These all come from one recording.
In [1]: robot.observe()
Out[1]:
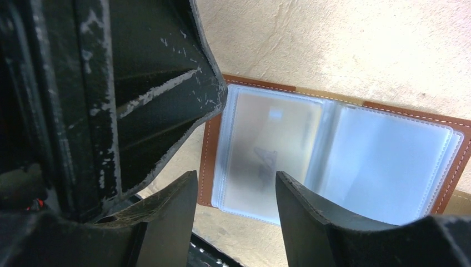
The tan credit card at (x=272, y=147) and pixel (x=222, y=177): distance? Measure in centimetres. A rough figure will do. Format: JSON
{"result_cm": 4}
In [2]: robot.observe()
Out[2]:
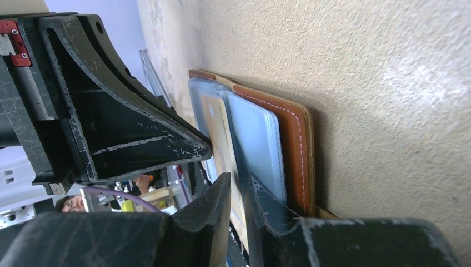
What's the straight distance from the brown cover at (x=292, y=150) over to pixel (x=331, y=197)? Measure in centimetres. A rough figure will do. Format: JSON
{"result_cm": 2}
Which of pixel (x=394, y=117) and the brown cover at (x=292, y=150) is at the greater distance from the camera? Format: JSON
{"result": "brown cover at (x=292, y=150)"}
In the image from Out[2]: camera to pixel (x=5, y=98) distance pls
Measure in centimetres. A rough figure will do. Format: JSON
{"result_cm": 12}
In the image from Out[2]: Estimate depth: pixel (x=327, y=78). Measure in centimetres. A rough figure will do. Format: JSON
{"result_cm": 8}
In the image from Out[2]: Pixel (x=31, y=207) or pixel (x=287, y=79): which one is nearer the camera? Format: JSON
{"result": "pixel (x=287, y=79)"}
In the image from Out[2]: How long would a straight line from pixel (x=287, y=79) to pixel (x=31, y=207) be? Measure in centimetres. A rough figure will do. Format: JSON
{"result_cm": 128}
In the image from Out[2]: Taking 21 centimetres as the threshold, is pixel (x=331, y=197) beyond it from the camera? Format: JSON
{"result": false}
